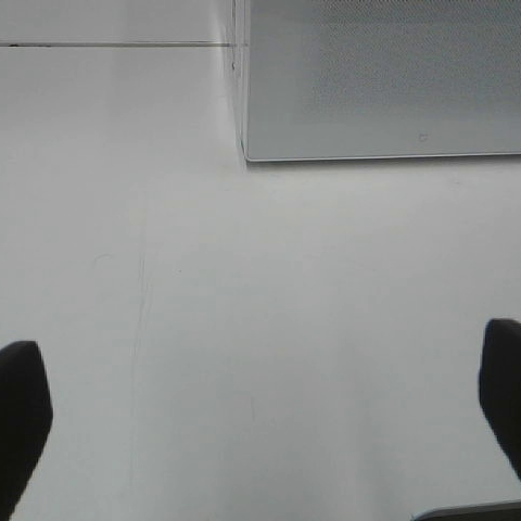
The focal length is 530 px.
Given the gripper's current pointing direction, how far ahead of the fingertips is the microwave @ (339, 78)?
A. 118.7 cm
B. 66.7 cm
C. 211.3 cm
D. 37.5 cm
D
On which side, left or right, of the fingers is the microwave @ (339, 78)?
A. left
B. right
B
